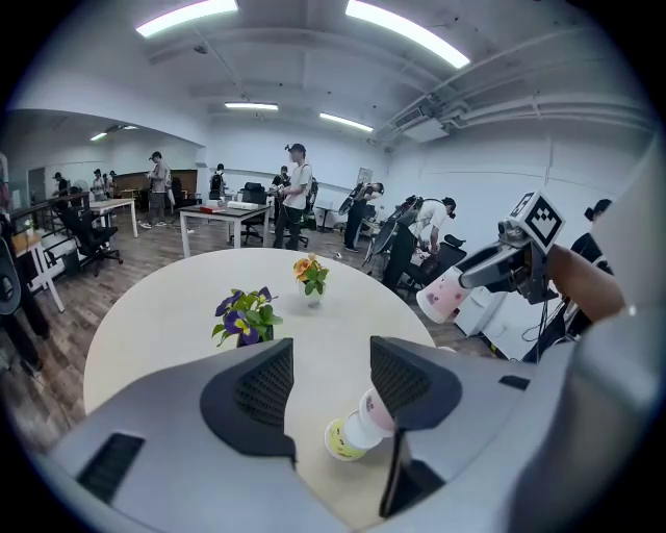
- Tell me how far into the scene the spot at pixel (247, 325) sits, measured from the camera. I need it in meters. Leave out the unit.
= 0.207
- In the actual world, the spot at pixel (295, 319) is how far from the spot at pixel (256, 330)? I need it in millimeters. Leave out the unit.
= 211
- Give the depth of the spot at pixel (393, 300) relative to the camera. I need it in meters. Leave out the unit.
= 0.600
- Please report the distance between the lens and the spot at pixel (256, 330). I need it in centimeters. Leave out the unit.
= 20.6
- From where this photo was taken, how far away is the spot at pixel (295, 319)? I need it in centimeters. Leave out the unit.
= 41.0
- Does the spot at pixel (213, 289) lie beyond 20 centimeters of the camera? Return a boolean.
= True
